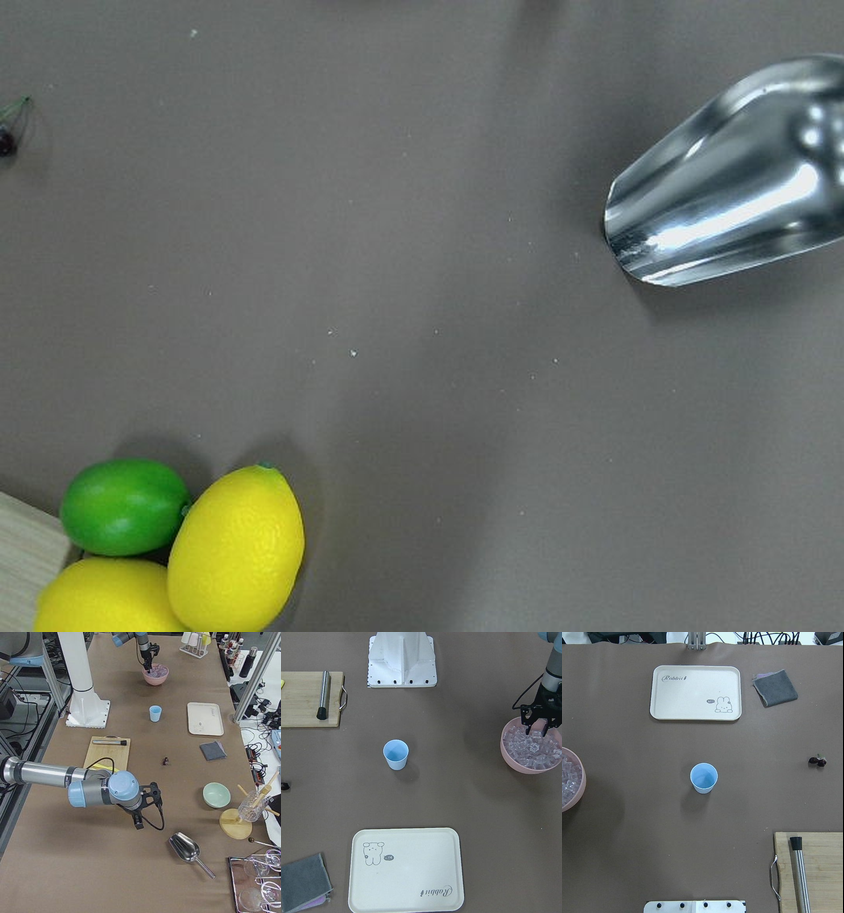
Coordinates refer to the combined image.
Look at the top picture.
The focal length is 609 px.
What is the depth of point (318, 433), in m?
0.362
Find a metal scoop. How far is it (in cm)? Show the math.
Pixel: (724, 198)
Opposite edges: (710, 100), (759, 265)
Size in pixels = √((759 − 710)² + (265 − 100)²) = 172 px
Physical size ≈ 9.4 cm
Depth = focal length × physical size ÷ size in pixels = 609 × 9.4 ÷ 172 = 33.3 cm
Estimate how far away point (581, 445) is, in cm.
33.9
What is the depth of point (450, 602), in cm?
33.8
